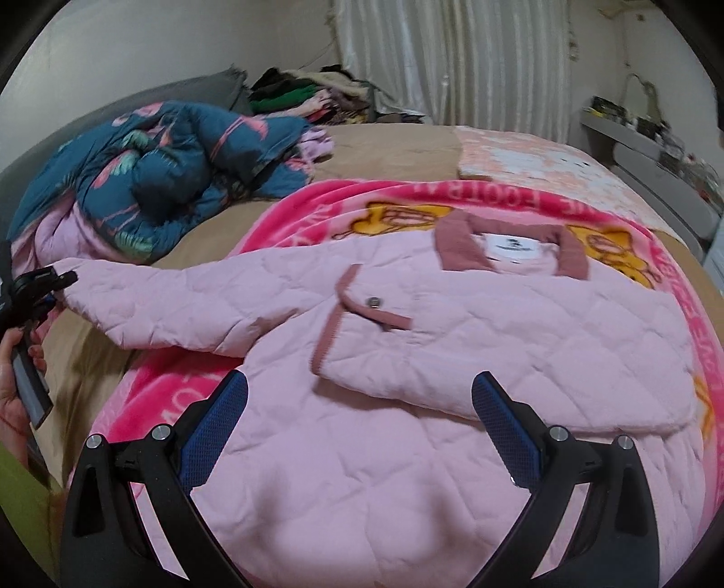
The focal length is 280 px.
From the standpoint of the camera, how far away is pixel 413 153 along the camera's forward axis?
85.3 cm

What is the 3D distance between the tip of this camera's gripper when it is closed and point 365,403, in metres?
0.101

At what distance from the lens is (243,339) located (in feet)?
0.889

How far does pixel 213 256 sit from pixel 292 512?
492mm

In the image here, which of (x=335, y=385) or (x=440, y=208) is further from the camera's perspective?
(x=440, y=208)

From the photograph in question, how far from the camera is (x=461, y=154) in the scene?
81.1cm

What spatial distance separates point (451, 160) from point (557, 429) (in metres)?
0.876

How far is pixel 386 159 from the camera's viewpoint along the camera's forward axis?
0.813 m

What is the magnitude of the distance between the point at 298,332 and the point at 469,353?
163mm

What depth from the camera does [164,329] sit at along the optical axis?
27.1cm

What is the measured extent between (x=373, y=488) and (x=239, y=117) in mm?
809

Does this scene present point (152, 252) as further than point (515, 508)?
Yes

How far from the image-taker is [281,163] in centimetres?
70.4

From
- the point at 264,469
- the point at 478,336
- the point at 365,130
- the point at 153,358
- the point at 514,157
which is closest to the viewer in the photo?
the point at 264,469

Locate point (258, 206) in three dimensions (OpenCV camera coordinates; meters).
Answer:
(-0.260, -0.232, 0.651)

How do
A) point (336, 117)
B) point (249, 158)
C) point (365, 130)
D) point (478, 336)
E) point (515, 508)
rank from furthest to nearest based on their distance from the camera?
point (336, 117), point (365, 130), point (249, 158), point (478, 336), point (515, 508)

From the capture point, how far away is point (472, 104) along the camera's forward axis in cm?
186.4

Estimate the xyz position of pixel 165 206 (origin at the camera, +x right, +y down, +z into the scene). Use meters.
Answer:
(-0.513, -0.239, 0.573)

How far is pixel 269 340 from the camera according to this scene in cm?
26.6

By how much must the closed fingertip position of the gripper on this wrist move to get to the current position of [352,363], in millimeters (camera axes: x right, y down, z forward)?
(-7, 15, 81)

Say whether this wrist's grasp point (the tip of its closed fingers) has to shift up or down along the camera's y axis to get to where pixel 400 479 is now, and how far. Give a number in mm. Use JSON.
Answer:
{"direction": "down", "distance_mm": 92}

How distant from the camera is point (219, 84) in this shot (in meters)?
1.265

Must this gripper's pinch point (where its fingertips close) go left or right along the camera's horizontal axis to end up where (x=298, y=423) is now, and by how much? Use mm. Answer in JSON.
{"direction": "left", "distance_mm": 51}

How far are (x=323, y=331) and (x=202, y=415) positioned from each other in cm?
15.6

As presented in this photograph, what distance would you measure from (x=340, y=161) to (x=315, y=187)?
344 millimetres

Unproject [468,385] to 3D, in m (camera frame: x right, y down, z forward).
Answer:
(0.079, 0.065, 0.186)

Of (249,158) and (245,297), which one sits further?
(249,158)
